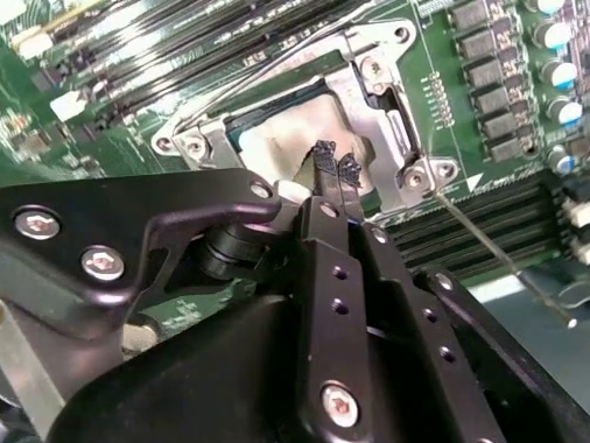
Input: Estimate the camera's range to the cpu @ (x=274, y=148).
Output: 16.7 cm.
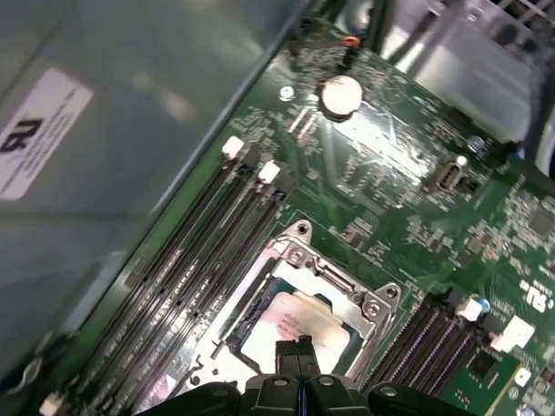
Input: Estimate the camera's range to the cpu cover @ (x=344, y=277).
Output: 17.8 cm.
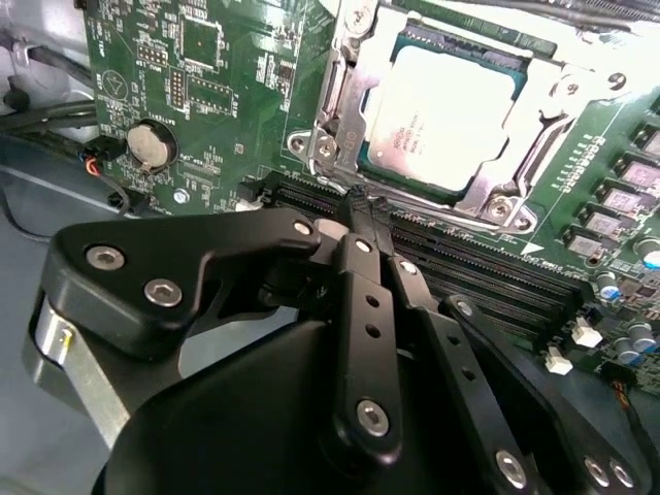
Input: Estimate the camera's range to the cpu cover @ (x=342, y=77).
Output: 14.1 cm.
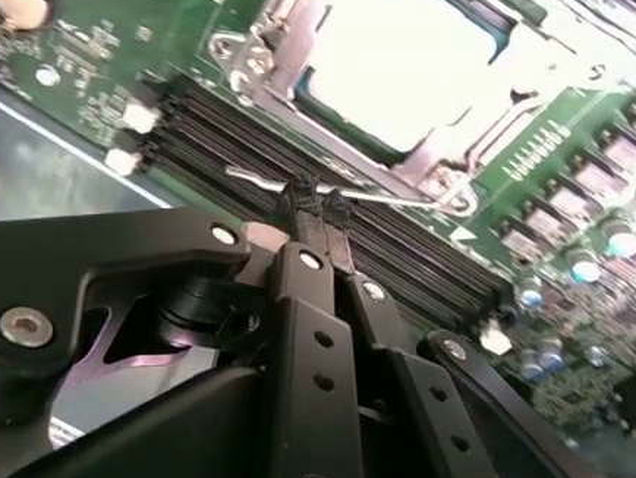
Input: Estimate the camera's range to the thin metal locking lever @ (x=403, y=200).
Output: 20.5 cm.
